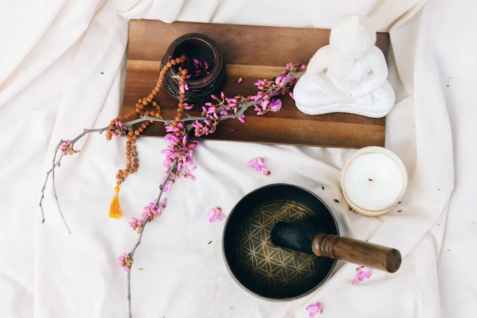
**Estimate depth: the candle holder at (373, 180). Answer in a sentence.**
I'd estimate 30.8 inches.

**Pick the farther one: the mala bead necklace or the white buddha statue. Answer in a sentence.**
The mala bead necklace is the farther one.

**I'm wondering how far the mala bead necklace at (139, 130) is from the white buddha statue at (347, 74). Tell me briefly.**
About 10.8 inches apart.

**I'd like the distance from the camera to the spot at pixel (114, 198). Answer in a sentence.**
Its depth is about 31.7 inches.

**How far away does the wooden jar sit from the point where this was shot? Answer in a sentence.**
The depth is 31.7 inches.

